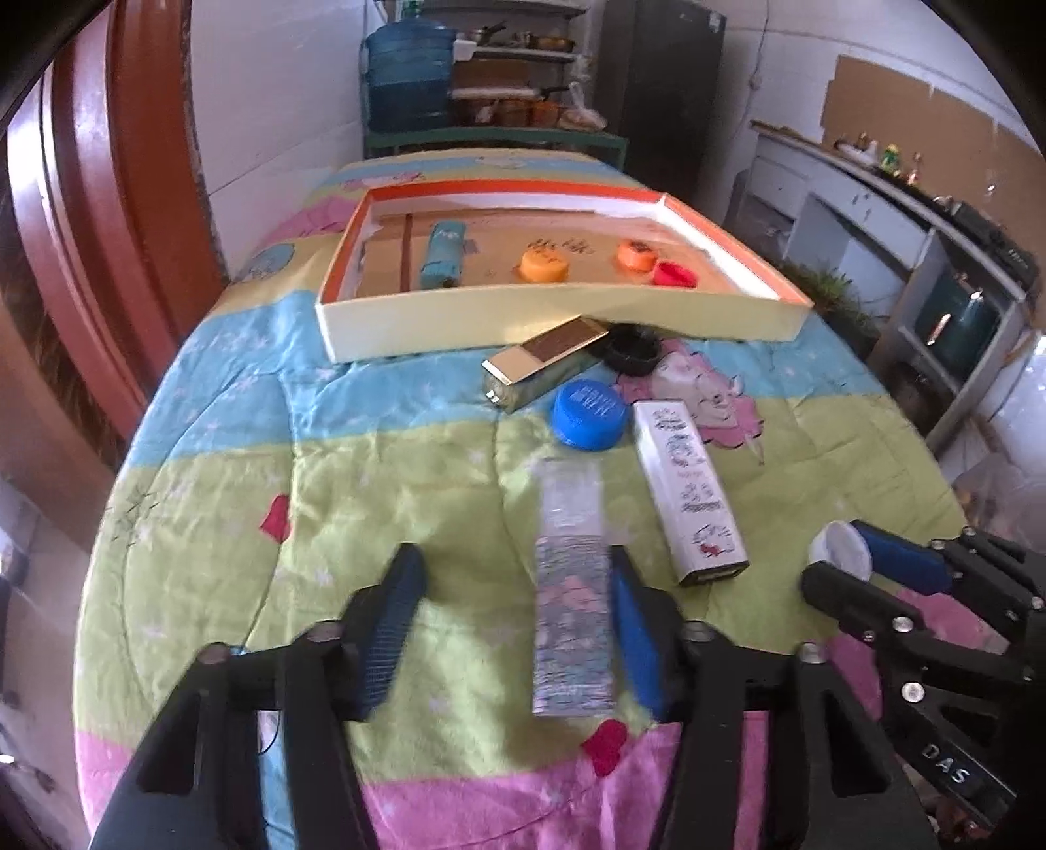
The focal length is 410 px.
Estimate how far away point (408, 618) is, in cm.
10.0
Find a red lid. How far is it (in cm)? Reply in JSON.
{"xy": [677, 276], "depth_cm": 24.0}
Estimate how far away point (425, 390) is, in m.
0.170
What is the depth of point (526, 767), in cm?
8.4
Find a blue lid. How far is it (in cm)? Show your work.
Location: (590, 414)
Edge pixels: (553, 406), (625, 424)
Apparent size = sqrt((625 - 553)**2 + (424 - 406)**2) = 74 px
Actual size ~ 2.9 cm
Depth = focal length * actual size / apparent size = 410 * 2.9 / 74 = 16.1 cm
